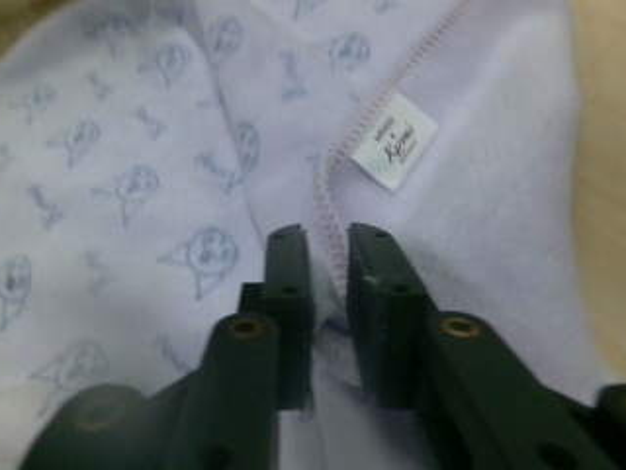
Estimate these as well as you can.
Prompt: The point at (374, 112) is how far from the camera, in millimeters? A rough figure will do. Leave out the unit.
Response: 168

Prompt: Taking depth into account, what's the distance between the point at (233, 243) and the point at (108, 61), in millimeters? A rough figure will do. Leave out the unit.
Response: 132

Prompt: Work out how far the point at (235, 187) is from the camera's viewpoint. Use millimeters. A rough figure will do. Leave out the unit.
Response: 177

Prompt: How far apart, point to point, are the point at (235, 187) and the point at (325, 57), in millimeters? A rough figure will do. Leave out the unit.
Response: 69

